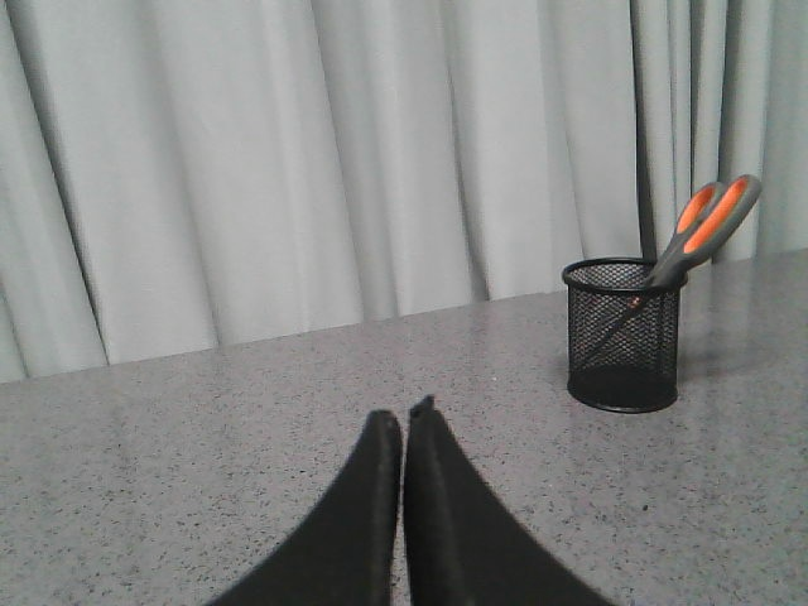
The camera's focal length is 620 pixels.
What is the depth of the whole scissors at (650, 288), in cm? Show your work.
True size ~ 16.5 cm
Edges: (593, 358), (745, 174)
Size in the image = sqrt((745 - 593)**2 + (358 - 174)**2) = 239 px
Depth = focal length * true size / size in the image = 620 * 16.5 / 239 = 42.8 cm
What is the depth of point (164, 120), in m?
0.578
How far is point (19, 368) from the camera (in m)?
0.589
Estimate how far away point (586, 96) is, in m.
0.724
